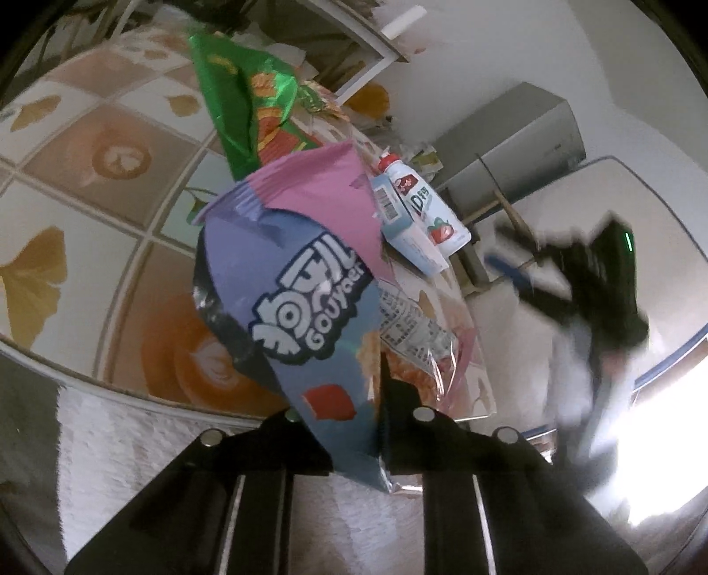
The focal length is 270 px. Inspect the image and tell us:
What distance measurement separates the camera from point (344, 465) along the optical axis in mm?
75

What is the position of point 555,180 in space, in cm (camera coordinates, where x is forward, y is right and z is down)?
(146.3, 148.5, -86.0)

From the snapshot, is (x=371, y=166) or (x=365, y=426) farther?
(x=371, y=166)

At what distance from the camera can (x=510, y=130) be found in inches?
54.10

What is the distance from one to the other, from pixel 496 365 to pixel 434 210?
121.0cm

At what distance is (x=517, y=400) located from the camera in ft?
3.713

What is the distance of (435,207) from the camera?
0.396 metres

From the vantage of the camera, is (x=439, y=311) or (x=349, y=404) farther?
(x=439, y=311)

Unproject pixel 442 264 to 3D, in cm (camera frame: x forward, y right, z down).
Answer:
(30.9, 10.4, -3.9)

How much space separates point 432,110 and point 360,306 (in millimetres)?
2347

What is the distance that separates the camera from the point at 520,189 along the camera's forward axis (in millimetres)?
1674

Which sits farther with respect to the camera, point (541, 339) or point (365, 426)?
point (541, 339)

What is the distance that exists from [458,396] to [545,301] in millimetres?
131

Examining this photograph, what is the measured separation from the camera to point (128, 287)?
8.2 cm

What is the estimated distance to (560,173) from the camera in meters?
1.489

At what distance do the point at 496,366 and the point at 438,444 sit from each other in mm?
1472

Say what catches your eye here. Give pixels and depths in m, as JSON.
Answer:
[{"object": "grey cabinet", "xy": [517, 132], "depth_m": 1.324}]

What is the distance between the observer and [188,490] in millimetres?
46
